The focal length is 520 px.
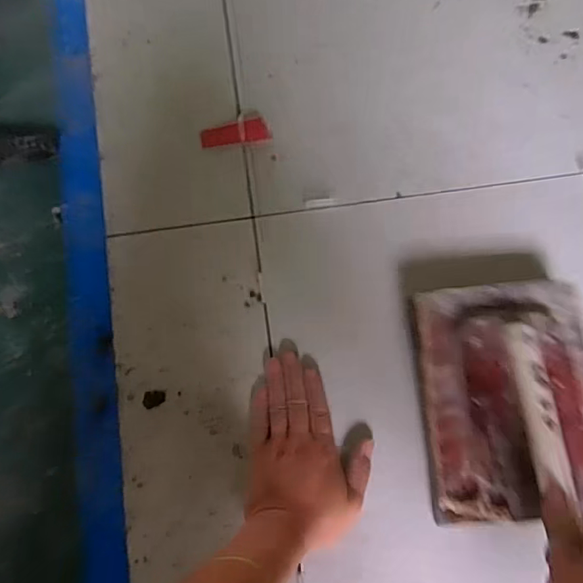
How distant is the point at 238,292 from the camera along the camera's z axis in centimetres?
54.5

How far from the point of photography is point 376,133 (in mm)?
591

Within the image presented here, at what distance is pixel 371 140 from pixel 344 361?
0.247 m

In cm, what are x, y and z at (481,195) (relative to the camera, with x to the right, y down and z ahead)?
(20.7, -9.9, 56.3)

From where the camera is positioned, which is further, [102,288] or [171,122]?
[171,122]

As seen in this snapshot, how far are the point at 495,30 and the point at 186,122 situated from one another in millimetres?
373

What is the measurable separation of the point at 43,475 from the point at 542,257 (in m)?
0.554

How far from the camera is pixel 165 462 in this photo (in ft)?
1.615

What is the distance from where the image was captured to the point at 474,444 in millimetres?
441

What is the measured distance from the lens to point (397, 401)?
506mm

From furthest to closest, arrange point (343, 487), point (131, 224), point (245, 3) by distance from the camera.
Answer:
point (245, 3)
point (131, 224)
point (343, 487)

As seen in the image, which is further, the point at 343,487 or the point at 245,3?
the point at 245,3

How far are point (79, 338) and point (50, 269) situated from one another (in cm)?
8.3

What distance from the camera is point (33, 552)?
0.474m

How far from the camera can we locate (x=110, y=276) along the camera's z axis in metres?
0.558

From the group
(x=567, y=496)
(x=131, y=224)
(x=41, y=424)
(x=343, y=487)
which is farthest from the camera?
(x=131, y=224)

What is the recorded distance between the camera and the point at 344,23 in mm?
626

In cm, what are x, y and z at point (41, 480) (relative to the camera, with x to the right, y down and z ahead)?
(-24.0, 18.7, 49.4)

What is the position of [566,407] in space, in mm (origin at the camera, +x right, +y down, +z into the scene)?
(243, 104, 432)

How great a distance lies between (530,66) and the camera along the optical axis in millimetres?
615

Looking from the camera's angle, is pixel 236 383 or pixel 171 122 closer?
pixel 236 383

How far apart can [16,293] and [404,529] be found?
1.513 ft

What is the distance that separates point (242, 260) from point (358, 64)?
261 millimetres
